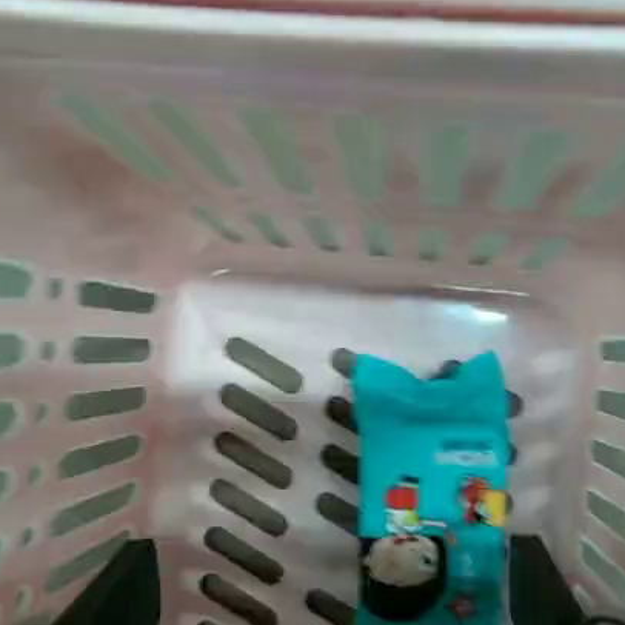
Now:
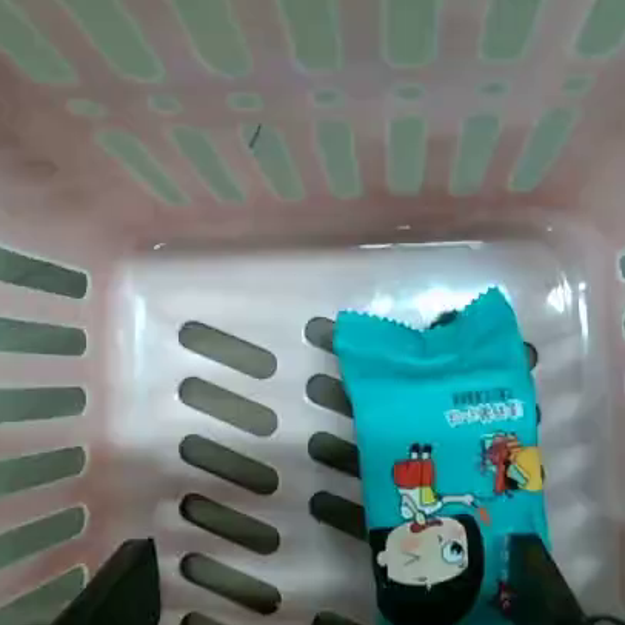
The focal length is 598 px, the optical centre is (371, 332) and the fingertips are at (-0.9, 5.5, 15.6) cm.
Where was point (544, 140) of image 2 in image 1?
[545, 251]
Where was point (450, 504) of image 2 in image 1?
[427, 526]
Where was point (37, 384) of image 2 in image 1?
[113, 386]
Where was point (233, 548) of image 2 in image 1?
[249, 528]
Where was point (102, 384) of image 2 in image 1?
[159, 382]
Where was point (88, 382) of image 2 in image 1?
[149, 382]
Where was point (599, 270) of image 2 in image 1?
[584, 345]
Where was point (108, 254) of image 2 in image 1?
[176, 279]
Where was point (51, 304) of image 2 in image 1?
[129, 321]
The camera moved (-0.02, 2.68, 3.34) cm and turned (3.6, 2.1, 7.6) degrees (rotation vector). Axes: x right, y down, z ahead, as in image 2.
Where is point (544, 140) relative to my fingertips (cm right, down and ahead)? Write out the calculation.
Same point in image 1: (545, 251)
Lens distortion: small
With the camera's turn undone = (545, 251) rotated by (-3.6, -2.1, -7.6) degrees = (511, 269)
Parallax in y = 269 − 140 = 129 px
Pixels from centre = 269 − 332 = -63 px
Depth = (focal length × move down − pixels from centre × move ahead) / parallax = (598 × 2.68 − (-63) × 3.34) / 129 = (1602.64 − (-210.42)) / 129 = 1813.06 / 129 = 14.1 cm
Right of the camera = (x − centre x) × depth / focal length = (544 − 371) × 14.1 / 598 = 4.1 cm
Down from the camera = (y − centre y) × depth / focal length = (140 − 332) × 14.1 / 598 = -4.5 cm
Offset = (right, down, depth) − fingertips = (4.1, -4.5, 14.1) − (-0.9, 5.5, 15.6) = (5.0, -10.0, -1.5) cm
Between the fingers? no
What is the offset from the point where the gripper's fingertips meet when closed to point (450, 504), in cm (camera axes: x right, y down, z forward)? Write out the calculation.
Same point in image 1: (427, 526)
Lens distortion: small
With the camera's turn undone = (427, 526) rotated by (-3.6, -2.1, -7.6) degrees = (434, 560)
Parallax in y = 560 − 504 = 56 px
Pixels from centre = 560 − 332 = 228 px
Depth = (focal length × move down − pixels from centre × move ahead) / parallax = (598 × 2.68 − 228 × 3.34) / 56 = (1602.64 − 761.52) / 56 = 841.12 / 56 = 15.0 cm
Right of the camera = (x − centre x) × depth / focal length = (450 − 371) × 15.0 / 598 = 2.0 cm
Down from the camera = (y − centre y) × depth / focal length = (504 − 332) × 15.0 / 598 = 4.3 cm
Offset = (right, down, depth) − fingertips = (2.0, 4.3, 15.0) − (-0.9, 5.5, 15.6) = (2.9, -1.2, -0.6) cm
Between the fingers? maybe
